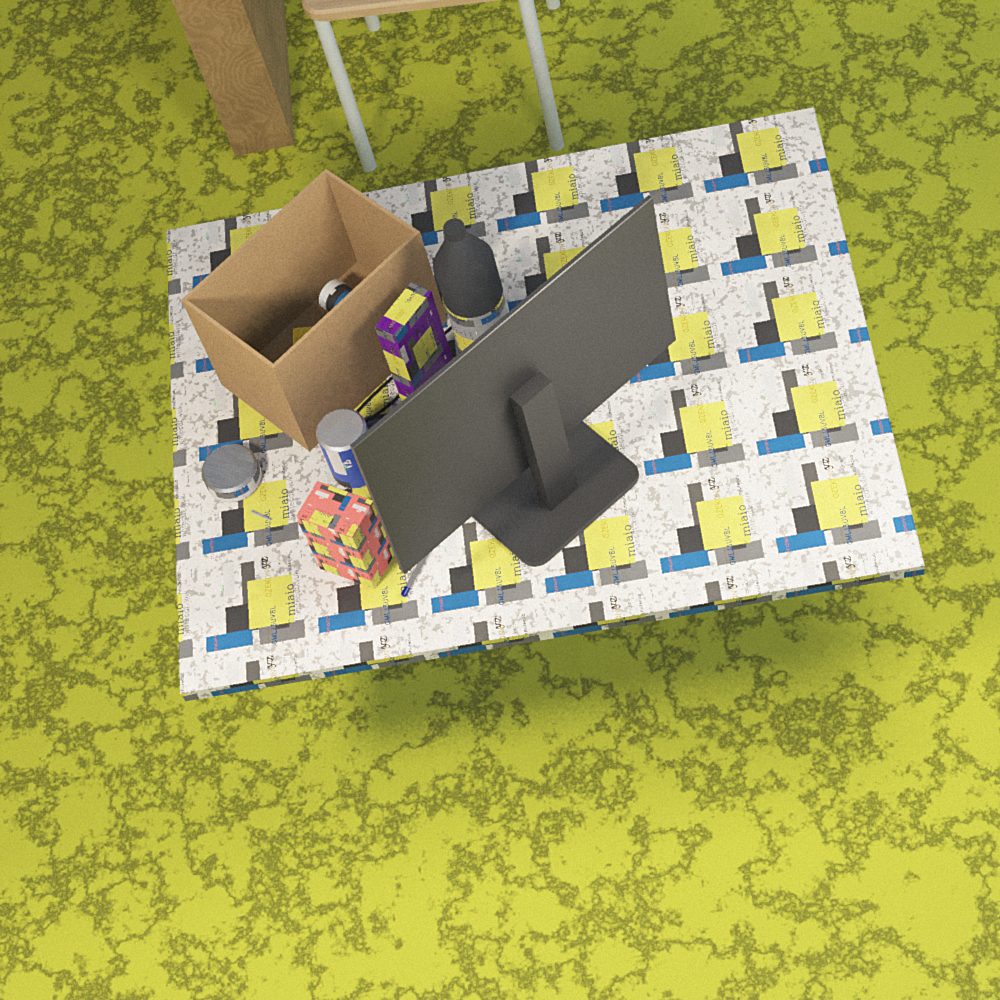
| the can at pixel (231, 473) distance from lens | 327 cm |
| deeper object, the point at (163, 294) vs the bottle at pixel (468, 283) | the point at (163, 294) |
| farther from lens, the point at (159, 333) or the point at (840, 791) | the point at (159, 333) |
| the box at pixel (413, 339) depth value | 320 cm |
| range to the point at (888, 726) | 364 cm |
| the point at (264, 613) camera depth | 318 cm |
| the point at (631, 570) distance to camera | 311 cm |
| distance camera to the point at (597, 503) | 317 cm |
